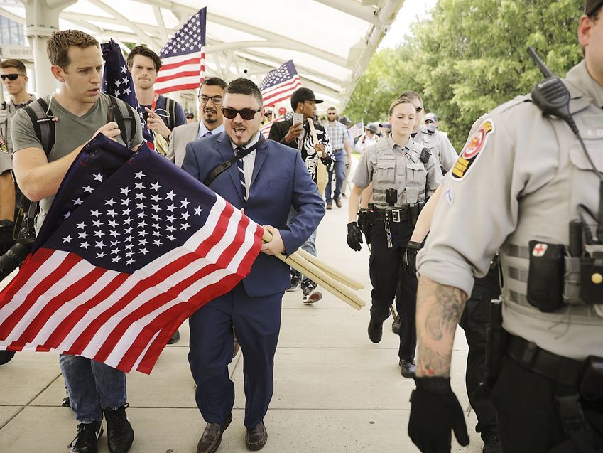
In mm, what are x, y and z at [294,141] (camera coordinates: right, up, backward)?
(-76, 991, -5930)

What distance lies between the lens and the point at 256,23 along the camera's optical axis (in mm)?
12328

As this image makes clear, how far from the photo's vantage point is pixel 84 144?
2729 millimetres

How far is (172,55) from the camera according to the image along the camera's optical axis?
5565mm

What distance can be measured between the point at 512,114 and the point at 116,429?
275cm

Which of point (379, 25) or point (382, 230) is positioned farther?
point (379, 25)

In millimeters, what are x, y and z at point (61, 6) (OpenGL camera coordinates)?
(-3040, 2787, -6660)

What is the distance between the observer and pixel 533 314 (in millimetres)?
1514

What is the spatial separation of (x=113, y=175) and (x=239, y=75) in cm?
1906

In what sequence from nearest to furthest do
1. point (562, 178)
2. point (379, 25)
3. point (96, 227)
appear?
point (562, 178) → point (96, 227) → point (379, 25)

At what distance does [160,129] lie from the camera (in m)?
4.61

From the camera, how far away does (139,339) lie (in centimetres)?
291

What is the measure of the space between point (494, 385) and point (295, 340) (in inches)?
125

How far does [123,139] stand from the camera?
2872 mm

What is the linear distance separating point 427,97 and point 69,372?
33.9 metres

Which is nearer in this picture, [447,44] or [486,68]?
[486,68]

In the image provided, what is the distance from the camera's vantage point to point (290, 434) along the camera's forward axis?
3175 millimetres

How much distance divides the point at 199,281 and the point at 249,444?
1.04m

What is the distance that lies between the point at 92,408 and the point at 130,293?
771mm

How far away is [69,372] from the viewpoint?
2.93 metres

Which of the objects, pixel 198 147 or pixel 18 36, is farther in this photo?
pixel 18 36

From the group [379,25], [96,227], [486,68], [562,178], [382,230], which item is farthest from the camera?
[486,68]

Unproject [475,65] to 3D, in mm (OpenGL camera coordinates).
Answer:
(9350, 8644, -26851)
